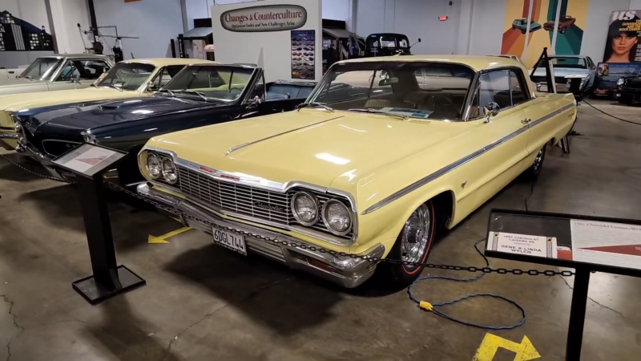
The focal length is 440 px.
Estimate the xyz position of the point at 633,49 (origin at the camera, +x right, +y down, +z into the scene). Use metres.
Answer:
(9.89, -4.14, 13.84)

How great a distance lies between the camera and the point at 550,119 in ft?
16.0

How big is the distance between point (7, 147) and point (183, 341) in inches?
190

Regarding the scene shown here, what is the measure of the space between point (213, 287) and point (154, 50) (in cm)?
1851

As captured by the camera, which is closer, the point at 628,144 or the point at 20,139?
the point at 20,139

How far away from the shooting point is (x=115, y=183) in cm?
449

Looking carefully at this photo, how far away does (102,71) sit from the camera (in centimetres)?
899

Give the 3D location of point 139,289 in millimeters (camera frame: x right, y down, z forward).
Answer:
(-1280, 769, 3100)

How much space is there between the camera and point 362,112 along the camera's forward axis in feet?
12.3

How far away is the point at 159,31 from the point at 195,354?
19478mm

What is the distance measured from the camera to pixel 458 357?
93.8 inches

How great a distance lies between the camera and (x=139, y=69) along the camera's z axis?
6777 millimetres

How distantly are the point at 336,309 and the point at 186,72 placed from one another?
4.34m

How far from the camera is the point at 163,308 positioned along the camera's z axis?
2859 mm

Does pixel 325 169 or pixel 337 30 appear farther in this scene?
pixel 337 30

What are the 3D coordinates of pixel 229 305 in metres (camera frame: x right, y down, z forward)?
(-0.60, 0.82, 2.88)

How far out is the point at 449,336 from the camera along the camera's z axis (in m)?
2.56

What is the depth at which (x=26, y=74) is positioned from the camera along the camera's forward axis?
8.67m

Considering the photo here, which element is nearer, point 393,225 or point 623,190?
point 393,225

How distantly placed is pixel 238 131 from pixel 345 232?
56.9 inches

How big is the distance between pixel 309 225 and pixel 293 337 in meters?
0.70

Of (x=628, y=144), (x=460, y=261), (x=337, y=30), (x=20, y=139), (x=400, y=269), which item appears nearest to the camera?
(x=400, y=269)

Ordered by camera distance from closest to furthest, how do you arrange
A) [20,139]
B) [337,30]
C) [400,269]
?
[400,269]
[20,139]
[337,30]
